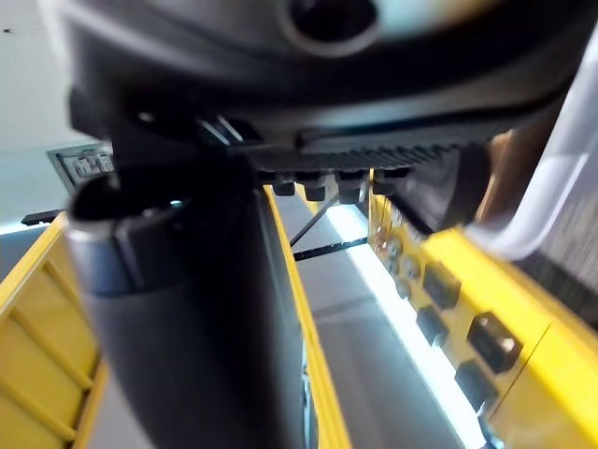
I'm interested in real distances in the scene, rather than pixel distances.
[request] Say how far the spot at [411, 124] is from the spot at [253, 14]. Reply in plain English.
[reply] The Euclidean distance from the spot at [411, 124] to the spot at [253, 14] measures 3.7 centimetres.
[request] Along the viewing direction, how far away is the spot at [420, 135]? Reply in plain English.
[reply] The photo places the spot at [420, 135] at a depth of 6.5 centimetres.
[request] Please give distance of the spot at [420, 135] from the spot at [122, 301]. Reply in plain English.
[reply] The real-world distance between the spot at [420, 135] and the spot at [122, 301] is approximately 6.9 centimetres.
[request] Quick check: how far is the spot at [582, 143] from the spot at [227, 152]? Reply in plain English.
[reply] The distance separating the spot at [582, 143] and the spot at [227, 152] is roughly 24.7 centimetres.
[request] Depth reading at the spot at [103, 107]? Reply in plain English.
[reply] The spot at [103, 107] has a depth from the camera of 5.3 centimetres.
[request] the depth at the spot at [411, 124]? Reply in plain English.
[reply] The spot at [411, 124] lies at roughly 6.1 centimetres from the camera.
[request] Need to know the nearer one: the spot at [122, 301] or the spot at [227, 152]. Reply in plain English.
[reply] Of the spot at [122, 301] and the spot at [227, 152], the lower depth value goes to the spot at [122, 301].
